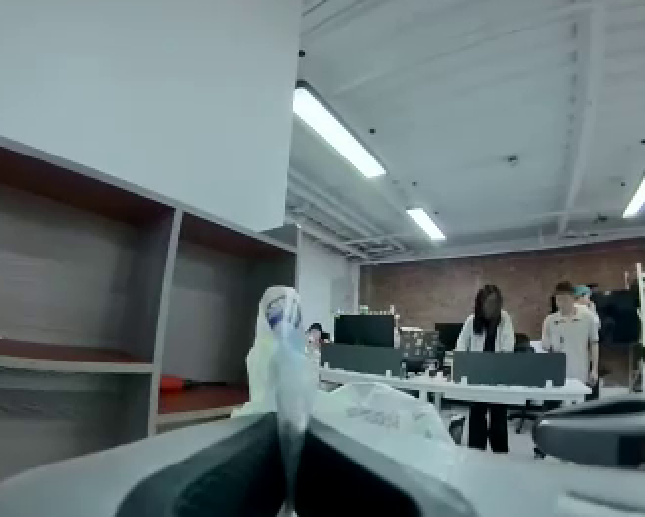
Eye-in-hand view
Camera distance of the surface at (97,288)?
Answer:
About 37 cm.
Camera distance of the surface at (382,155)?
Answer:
About 296 cm.
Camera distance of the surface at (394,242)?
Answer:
About 499 cm.
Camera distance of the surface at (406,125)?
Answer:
About 250 cm.
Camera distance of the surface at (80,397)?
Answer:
About 32 cm.
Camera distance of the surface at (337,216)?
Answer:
About 423 cm.
